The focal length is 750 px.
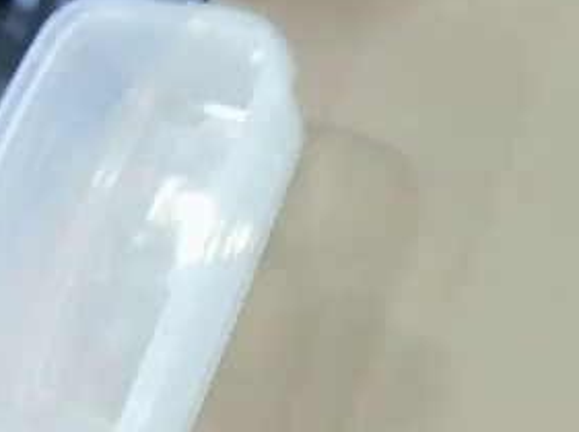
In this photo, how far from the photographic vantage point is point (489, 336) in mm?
472

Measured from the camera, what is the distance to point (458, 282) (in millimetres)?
492

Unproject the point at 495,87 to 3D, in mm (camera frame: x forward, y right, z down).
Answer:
(532, 149, -97)

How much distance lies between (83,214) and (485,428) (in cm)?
35.8

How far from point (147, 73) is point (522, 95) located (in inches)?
11.50

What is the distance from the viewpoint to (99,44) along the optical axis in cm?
55.9

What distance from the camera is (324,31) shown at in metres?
0.598

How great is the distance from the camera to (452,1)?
57.0cm

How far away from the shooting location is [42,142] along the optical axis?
566mm

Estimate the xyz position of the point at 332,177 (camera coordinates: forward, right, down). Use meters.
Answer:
(0.550, 0.031, -0.028)

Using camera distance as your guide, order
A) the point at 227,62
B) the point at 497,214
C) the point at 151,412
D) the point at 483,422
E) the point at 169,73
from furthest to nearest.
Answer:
the point at 169,73
the point at 227,62
the point at 497,214
the point at 483,422
the point at 151,412

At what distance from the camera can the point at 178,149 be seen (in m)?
0.594

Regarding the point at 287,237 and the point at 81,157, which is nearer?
the point at 287,237

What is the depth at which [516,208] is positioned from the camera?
495mm

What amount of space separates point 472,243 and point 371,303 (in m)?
0.080

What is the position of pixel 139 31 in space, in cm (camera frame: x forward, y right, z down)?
(53.9, -11.3, -13.8)

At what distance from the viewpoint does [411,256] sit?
0.509 m

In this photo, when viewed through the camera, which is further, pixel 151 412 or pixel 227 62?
pixel 227 62

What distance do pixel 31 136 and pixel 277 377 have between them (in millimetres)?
262

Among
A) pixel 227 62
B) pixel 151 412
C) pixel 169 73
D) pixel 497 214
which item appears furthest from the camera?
pixel 169 73

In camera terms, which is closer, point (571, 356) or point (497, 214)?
point (571, 356)

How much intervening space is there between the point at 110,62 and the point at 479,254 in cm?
32.1

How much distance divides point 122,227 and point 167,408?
7.13 inches
